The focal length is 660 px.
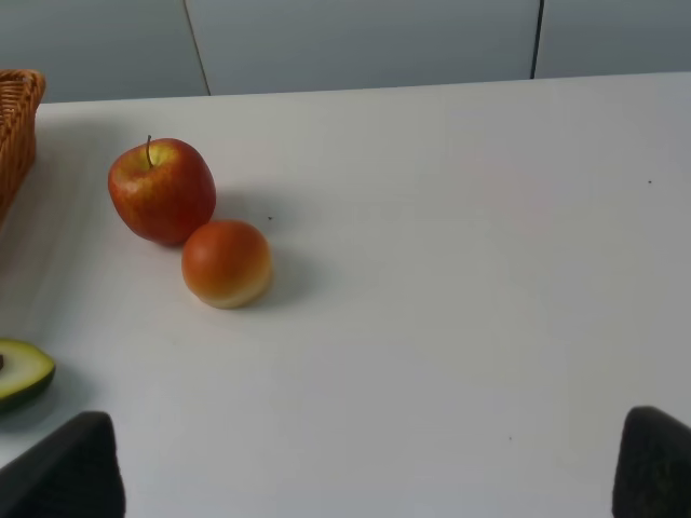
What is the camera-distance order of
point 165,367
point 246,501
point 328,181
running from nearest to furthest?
point 246,501
point 165,367
point 328,181

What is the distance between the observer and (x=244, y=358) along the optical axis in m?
0.45

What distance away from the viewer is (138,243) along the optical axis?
536 mm

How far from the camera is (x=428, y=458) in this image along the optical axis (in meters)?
0.40

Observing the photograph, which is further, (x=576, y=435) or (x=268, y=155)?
(x=268, y=155)

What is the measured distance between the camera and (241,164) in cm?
59.2

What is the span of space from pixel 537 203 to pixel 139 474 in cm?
35.4

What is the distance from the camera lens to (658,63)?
2.446 ft

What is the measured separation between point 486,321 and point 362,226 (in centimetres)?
13.1

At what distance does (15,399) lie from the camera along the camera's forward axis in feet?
1.37

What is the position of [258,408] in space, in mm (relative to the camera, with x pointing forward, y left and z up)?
(427, 58, -96)

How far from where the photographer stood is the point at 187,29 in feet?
2.50

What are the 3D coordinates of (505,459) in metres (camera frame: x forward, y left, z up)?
(0.392, -0.093, -0.118)

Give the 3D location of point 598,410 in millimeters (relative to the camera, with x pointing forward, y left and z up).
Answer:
(409, -154, -93)

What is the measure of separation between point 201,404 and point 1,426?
0.429ft

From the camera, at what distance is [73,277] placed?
0.52 meters

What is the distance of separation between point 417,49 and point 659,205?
13.78 inches

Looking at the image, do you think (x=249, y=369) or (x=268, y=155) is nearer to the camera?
(x=249, y=369)

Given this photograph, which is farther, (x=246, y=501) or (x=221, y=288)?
(x=221, y=288)

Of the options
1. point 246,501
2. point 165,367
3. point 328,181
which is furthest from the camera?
point 328,181

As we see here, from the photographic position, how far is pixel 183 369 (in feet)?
1.48

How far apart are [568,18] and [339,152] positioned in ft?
1.05

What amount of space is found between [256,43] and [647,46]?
43.8cm
